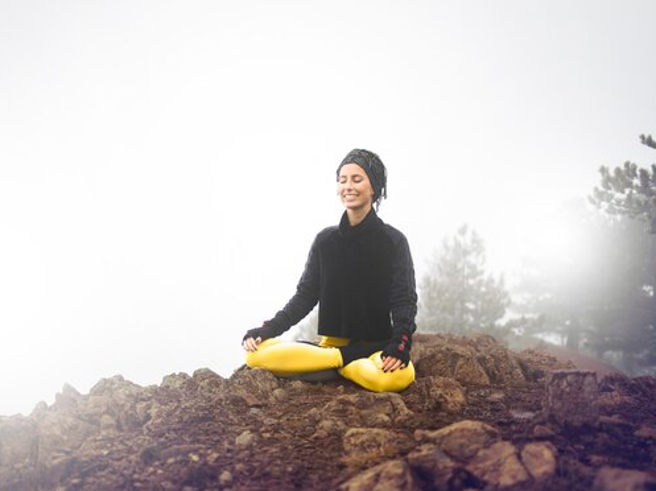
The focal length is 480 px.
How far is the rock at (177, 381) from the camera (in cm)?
488.7
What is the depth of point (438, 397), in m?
3.664
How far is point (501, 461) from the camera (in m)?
2.314
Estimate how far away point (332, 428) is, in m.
3.170
